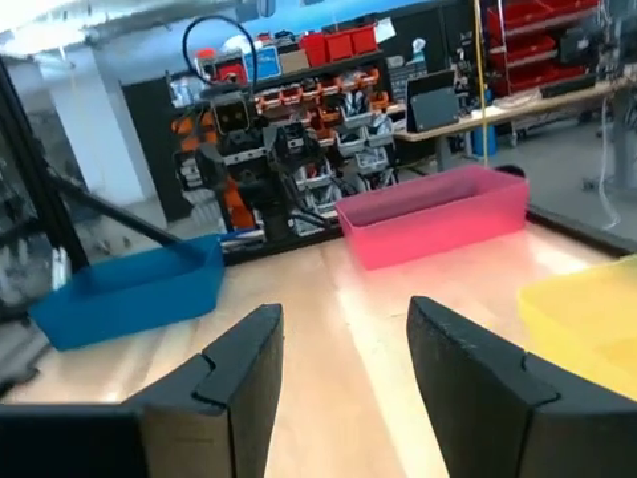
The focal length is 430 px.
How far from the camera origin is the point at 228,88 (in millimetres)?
631

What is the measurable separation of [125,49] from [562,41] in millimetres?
4040

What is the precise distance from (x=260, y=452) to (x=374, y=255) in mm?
527

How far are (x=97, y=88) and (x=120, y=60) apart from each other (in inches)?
14.75

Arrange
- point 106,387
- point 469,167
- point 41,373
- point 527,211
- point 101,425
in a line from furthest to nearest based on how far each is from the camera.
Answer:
point 469,167
point 527,211
point 41,373
point 106,387
point 101,425

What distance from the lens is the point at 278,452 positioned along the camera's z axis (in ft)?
1.075

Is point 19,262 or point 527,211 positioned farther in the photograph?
point 19,262

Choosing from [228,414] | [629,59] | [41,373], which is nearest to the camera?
[228,414]

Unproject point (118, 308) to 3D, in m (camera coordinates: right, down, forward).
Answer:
(-0.273, 0.095, 0.575)

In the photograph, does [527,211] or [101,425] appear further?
[527,211]

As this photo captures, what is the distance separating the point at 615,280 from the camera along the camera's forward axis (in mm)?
347

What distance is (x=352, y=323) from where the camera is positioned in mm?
483

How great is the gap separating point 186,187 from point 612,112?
2.956 metres

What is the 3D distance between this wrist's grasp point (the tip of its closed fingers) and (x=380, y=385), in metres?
0.289

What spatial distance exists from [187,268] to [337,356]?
1.318 ft

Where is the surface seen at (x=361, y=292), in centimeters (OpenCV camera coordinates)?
(5.4, 6.8, 54.9)

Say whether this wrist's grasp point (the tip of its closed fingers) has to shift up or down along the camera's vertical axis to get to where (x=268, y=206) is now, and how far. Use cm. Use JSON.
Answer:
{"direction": "up", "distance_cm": 7.6}

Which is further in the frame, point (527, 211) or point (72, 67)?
point (72, 67)

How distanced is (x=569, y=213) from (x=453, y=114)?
120.2 centimetres

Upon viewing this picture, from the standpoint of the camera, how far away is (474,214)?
59.5 cm

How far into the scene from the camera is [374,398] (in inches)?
14.18

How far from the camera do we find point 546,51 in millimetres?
3599

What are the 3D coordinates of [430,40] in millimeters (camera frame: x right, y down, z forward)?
(1065, -1890, 4147)

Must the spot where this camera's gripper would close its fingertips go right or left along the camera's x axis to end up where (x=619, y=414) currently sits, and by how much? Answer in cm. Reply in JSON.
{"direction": "right", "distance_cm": 2.5}

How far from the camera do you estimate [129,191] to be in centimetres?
468.0

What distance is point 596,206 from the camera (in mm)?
2806

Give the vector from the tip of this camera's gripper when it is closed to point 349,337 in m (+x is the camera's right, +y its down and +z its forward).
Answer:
(0.026, 0.085, 0.349)
